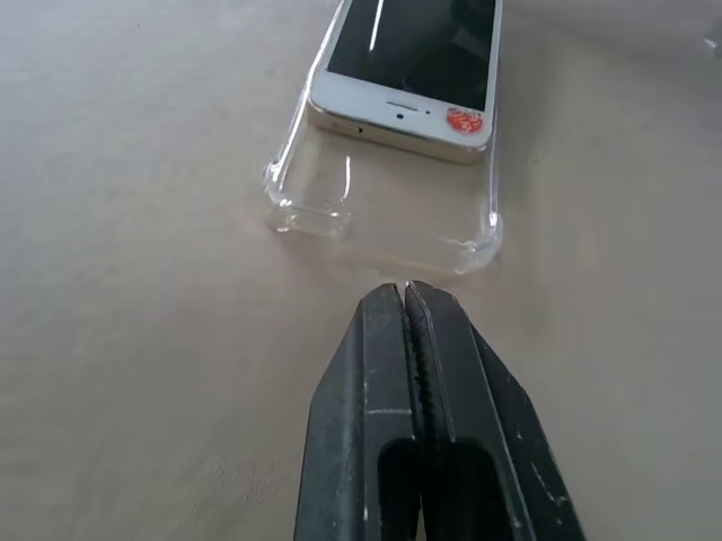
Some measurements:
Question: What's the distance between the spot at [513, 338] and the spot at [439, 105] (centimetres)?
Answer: 7.1

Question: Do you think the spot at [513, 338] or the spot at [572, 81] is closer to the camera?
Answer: spot at [513, 338]

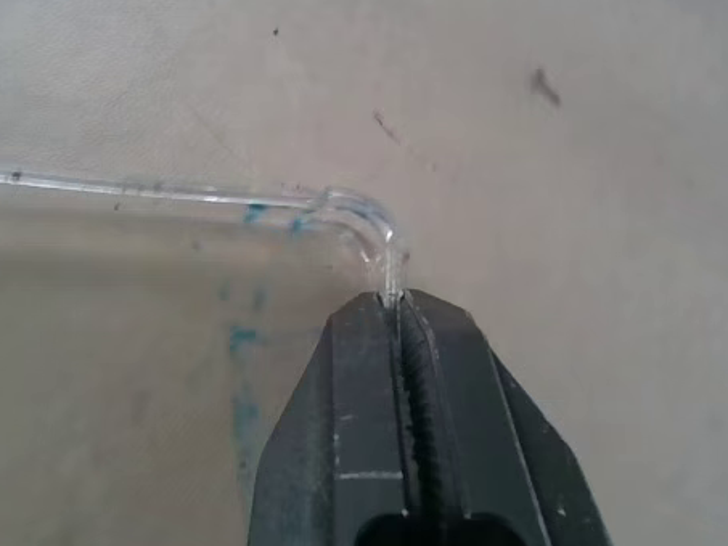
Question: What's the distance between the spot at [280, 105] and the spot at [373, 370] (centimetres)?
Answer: 6.2

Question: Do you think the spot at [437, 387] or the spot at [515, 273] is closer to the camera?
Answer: spot at [437, 387]

